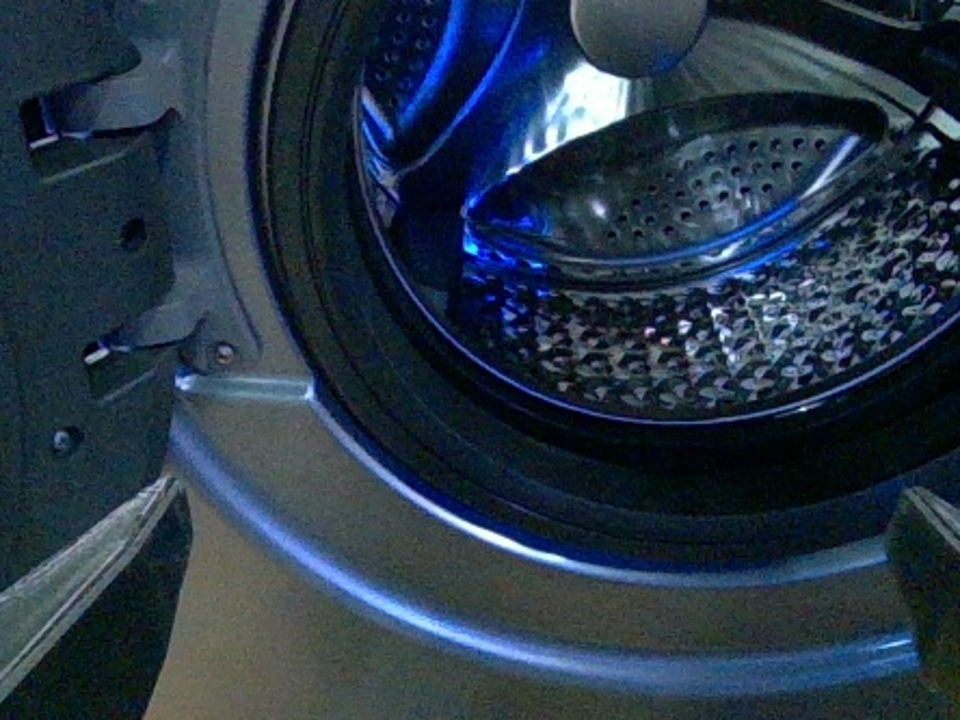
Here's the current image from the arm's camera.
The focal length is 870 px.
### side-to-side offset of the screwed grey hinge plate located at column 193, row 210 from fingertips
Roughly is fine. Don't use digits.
left by one hundred nine millimetres

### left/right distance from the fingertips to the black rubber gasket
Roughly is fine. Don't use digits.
left by sixty-three millimetres

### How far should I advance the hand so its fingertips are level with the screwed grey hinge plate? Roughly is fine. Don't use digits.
two hundred thirty-six millimetres

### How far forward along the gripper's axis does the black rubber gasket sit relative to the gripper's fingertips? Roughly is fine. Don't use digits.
two hundred forty-four millimetres

